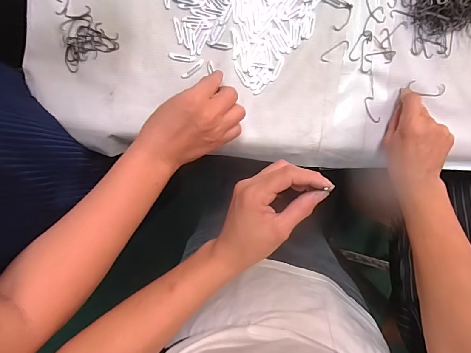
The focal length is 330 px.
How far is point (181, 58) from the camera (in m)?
0.431
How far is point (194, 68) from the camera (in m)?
0.432
